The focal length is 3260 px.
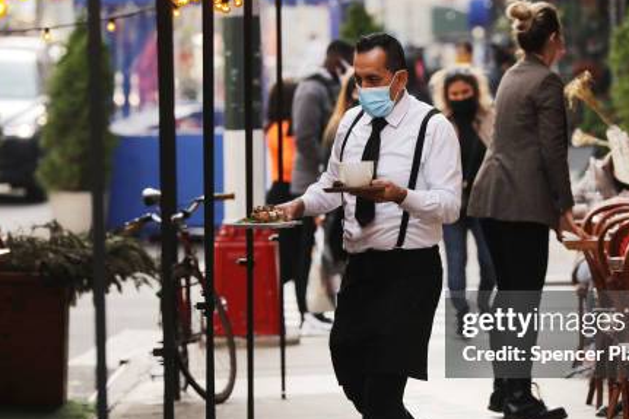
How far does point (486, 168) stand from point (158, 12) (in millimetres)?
6613

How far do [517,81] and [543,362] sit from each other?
2.26 metres

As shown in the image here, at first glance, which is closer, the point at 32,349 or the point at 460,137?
the point at 32,349

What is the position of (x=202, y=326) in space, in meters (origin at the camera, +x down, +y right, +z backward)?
(0.72, -0.69, -20.06)

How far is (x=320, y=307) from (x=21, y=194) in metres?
31.8

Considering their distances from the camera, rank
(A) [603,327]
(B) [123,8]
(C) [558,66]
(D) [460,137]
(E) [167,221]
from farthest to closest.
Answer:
(C) [558,66], (B) [123,8], (D) [460,137], (A) [603,327], (E) [167,221]

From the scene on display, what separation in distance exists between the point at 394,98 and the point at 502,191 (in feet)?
13.4

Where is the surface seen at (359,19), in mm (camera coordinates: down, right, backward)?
(-2502, 597, -42996)

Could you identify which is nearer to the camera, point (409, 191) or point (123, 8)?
point (409, 191)

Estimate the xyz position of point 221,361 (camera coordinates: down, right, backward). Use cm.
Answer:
(92, -57, -1984)

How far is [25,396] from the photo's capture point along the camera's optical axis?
19.3 m

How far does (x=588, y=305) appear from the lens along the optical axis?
19.0 meters

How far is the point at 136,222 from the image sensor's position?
1935 cm

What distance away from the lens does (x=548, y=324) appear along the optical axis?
19.2m

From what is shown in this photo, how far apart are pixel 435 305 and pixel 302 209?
683mm

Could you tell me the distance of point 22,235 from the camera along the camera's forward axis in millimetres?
19799

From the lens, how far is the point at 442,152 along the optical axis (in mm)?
13028

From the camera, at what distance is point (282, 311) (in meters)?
19.5

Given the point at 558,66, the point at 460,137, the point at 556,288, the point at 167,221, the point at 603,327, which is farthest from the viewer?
the point at 558,66

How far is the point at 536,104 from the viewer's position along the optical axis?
17208 mm

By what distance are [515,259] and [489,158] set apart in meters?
0.66

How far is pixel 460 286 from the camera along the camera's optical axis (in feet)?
80.9

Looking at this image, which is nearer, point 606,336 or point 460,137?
point 606,336
